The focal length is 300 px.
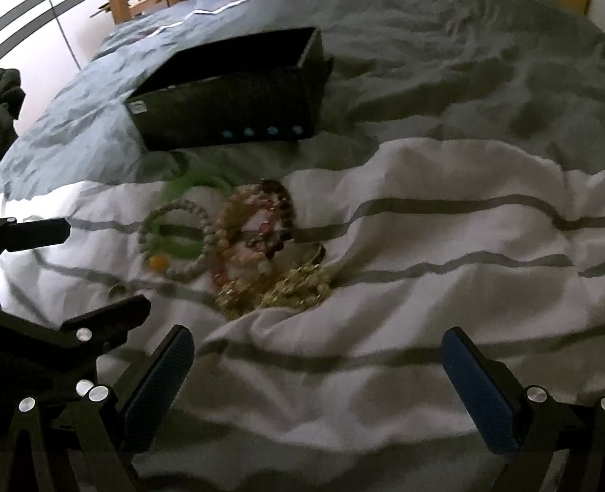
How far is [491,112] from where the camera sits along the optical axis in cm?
20.6

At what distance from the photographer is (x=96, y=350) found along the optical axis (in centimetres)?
10.1

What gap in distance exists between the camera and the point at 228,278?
0.196 m

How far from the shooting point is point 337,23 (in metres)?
0.342

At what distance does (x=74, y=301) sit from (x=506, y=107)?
0.403 m

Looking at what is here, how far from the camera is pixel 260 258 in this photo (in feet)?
0.643

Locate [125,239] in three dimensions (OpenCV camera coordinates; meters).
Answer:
(-0.147, -0.005, 0.219)

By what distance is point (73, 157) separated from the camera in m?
0.306

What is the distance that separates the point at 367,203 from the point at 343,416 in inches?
4.79

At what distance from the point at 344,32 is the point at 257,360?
391 mm

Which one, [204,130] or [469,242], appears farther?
[204,130]

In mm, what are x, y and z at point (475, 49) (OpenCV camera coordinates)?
(215, -252, 275)

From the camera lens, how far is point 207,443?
138mm

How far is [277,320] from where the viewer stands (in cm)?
16.9

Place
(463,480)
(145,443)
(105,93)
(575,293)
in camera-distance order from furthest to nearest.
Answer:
(105,93) > (575,293) > (463,480) > (145,443)

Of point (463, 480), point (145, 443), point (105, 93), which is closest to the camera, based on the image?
point (145, 443)

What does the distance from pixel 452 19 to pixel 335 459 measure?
52.8cm

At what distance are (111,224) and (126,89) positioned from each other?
26.1 centimetres

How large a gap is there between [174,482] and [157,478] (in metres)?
0.011

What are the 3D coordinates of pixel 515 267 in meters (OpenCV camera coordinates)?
(0.119, 0.012, 0.138)

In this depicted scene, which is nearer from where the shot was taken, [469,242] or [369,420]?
[369,420]

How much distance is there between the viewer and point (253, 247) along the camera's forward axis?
0.664 ft

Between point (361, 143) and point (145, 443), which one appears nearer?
point (145, 443)
